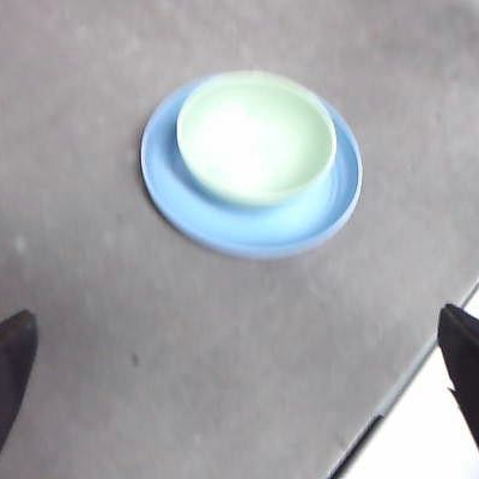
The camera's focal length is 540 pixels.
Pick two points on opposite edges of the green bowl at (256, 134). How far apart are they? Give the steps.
Actual size ≈ 13.5 cm
Opposite edges: (177, 138), (335, 138)
Size in pixels = 335 − 177 = 158 px
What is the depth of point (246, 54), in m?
0.593
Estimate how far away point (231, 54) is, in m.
0.591
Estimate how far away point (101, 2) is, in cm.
61.1
